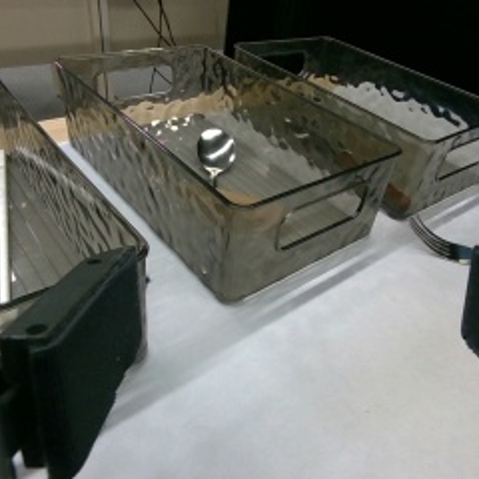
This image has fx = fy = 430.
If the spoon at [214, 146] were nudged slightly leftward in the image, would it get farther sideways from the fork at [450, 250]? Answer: yes
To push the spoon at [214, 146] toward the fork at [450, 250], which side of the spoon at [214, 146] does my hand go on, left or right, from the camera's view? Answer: left
